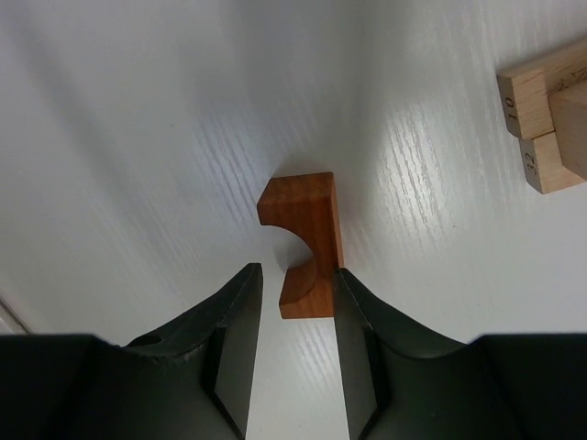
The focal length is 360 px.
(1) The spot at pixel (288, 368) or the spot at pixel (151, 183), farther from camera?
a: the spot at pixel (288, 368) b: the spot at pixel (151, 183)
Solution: a
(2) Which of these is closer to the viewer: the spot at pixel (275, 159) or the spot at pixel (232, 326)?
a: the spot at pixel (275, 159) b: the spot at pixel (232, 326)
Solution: b
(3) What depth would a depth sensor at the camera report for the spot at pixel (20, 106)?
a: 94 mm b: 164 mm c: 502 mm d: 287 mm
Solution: b
